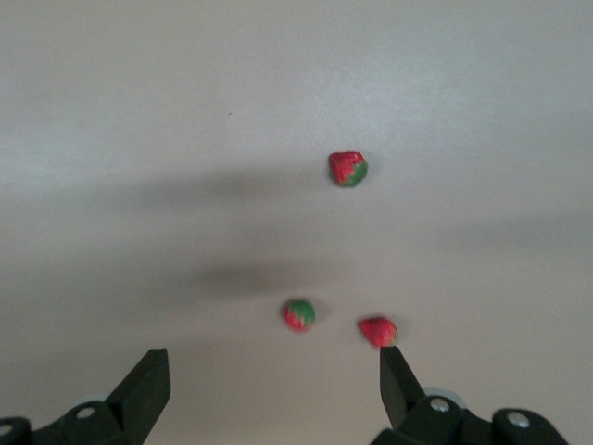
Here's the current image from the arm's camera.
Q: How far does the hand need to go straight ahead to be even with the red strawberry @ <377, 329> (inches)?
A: 7.3
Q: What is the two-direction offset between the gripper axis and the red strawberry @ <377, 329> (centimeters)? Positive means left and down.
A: [-9.1, 6.7]
